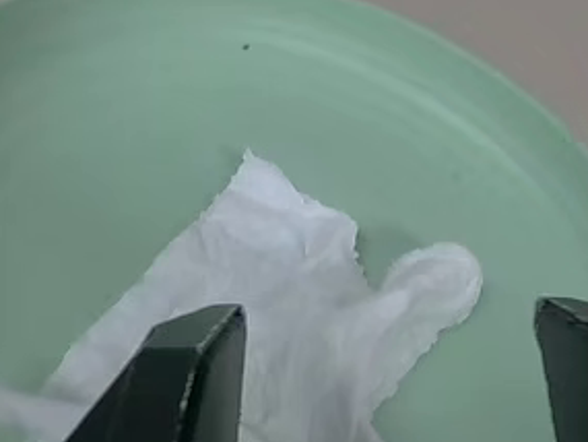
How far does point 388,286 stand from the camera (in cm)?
20.8

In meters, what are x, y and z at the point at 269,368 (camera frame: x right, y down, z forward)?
(-0.005, 0.032, 0.177)

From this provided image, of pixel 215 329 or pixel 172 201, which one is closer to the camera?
pixel 215 329

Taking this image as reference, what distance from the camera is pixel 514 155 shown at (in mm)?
242

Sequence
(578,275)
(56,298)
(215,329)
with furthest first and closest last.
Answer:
(578,275), (56,298), (215,329)

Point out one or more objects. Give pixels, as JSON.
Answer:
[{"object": "crumpled white tissue", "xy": [283, 399]}]

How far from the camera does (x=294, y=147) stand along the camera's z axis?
235mm

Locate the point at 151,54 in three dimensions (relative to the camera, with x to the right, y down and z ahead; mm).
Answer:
(-39, -46, 224)

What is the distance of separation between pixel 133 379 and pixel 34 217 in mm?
120

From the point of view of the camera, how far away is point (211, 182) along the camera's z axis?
0.215 m

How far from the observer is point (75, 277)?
0.181 meters

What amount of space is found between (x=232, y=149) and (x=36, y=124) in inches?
2.08

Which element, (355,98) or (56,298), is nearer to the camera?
(56,298)

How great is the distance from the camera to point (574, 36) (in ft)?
1.049

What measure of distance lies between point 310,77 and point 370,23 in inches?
0.94

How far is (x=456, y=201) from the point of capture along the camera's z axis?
0.238m

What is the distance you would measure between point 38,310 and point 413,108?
12.8 centimetres

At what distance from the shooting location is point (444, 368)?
0.200 m
